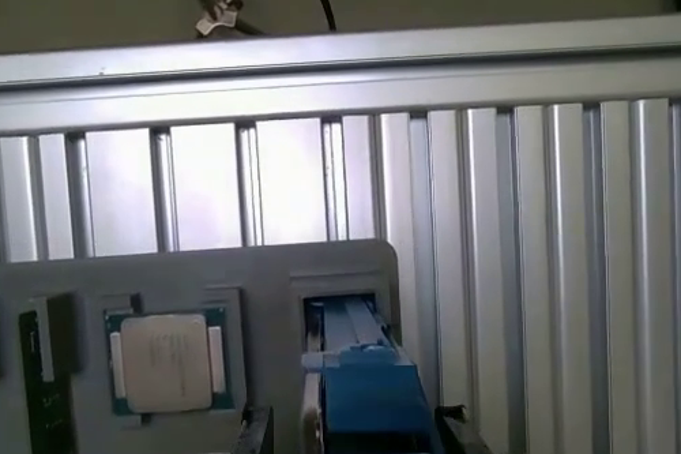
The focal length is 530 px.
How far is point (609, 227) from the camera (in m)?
0.25
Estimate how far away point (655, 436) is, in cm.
25.1
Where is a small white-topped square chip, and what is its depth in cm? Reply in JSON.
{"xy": [165, 348], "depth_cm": 22.7}
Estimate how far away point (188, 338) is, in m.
0.23
